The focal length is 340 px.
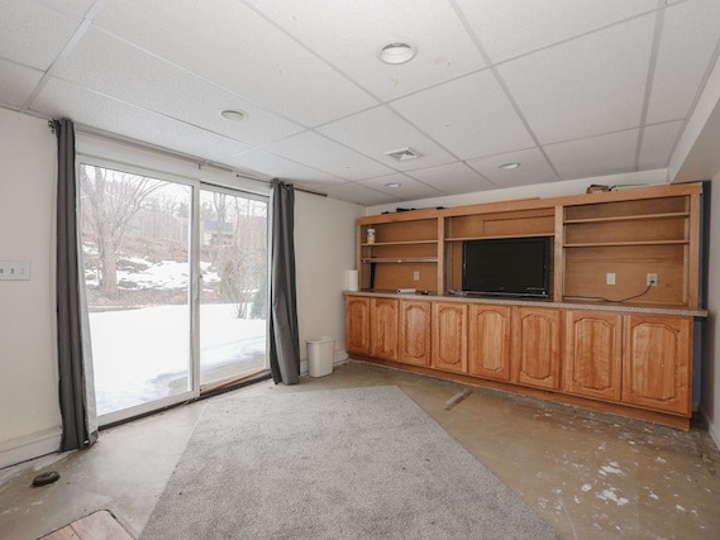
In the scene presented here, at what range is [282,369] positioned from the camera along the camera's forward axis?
399 centimetres

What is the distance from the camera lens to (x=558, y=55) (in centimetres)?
162

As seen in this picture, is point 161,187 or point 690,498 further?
point 161,187

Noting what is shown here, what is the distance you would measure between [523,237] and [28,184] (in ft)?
14.4

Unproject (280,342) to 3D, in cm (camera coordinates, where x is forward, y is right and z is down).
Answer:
(399, -91, 83)

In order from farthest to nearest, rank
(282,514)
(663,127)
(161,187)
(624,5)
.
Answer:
(161,187) → (663,127) → (282,514) → (624,5)

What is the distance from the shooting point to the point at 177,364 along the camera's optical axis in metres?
3.41

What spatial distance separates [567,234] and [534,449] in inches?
92.5

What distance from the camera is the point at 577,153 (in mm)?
2948

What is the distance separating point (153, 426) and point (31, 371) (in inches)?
37.2

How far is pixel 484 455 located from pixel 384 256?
3.35 m

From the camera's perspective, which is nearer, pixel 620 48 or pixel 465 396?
pixel 620 48

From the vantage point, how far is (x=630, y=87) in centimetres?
189

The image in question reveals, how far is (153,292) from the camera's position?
127 inches

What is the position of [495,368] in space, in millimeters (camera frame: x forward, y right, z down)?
(3666, 1471, 1069)

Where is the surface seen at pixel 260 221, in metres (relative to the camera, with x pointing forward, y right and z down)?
(4.15, -1.19, -0.58)

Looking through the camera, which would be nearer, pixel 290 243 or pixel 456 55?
pixel 456 55

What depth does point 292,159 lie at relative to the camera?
3.29 meters

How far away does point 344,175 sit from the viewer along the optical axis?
12.3ft

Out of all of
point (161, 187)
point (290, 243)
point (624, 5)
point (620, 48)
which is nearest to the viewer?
point (624, 5)

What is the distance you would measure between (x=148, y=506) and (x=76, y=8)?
243 centimetres

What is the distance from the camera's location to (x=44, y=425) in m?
2.52

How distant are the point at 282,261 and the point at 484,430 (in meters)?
2.70
